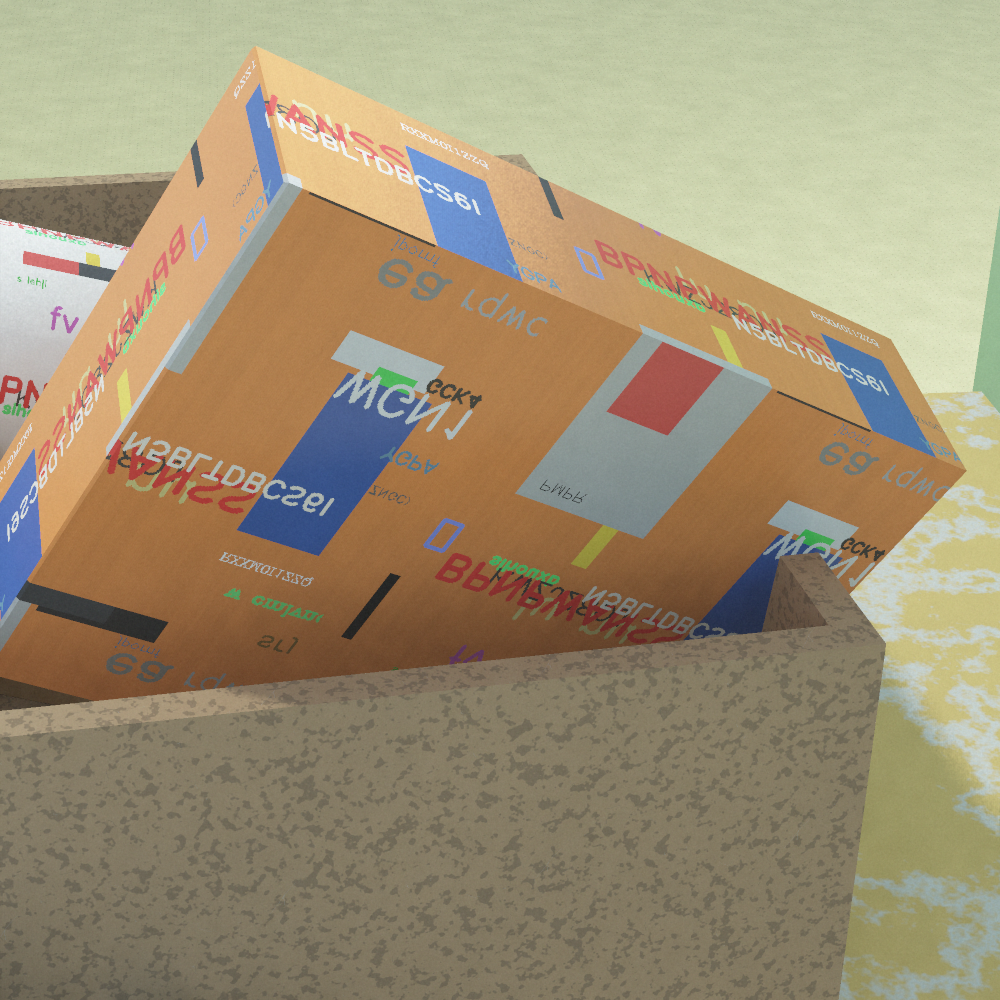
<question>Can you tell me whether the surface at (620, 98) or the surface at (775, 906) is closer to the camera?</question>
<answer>The surface at (775, 906), I think.</answer>
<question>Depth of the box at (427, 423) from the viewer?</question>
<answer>The camera is 18.9 in from the box at (427, 423).</answer>
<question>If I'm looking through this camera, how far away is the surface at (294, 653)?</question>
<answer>Close to 20.7 in.</answer>
